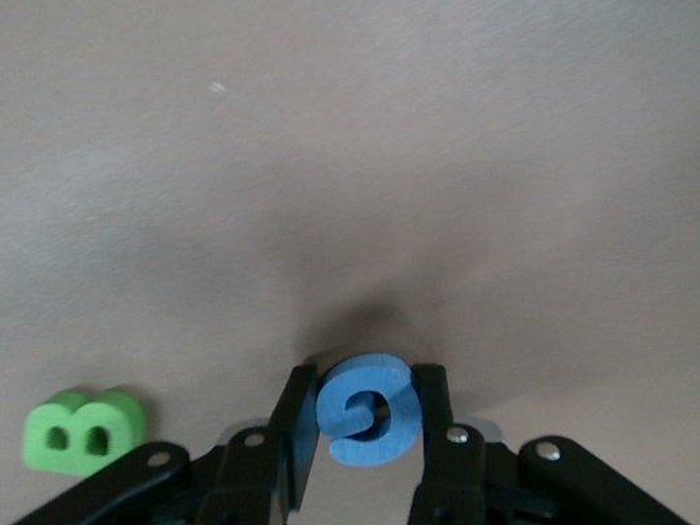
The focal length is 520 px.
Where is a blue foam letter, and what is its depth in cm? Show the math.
Pixel: (362, 409)
Edges: (354, 358), (382, 462)
Apparent size = √((382 - 354)² + (462 - 358)²) = 108 px
Actual size ≈ 3.2 cm
Depth = focal length · actual size / apparent size = 520 · 3.2 / 108 = 15.4 cm
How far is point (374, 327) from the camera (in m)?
0.16
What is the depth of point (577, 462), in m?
0.10
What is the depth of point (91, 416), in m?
0.15
